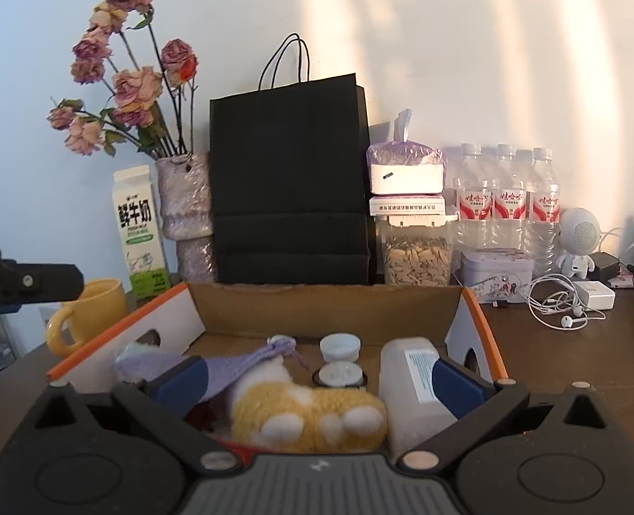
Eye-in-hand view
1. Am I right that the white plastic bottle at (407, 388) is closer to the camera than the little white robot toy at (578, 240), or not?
Yes.
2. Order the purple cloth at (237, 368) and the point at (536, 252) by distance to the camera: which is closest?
The purple cloth at (237, 368).
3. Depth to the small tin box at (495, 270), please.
43.6 centimetres.
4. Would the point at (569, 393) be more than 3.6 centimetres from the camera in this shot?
Yes.
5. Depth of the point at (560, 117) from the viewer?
46.0 centimetres.
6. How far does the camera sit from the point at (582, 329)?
33.9 centimetres.
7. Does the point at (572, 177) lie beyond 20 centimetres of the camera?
Yes.
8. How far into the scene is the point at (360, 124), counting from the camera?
45.1 centimetres.
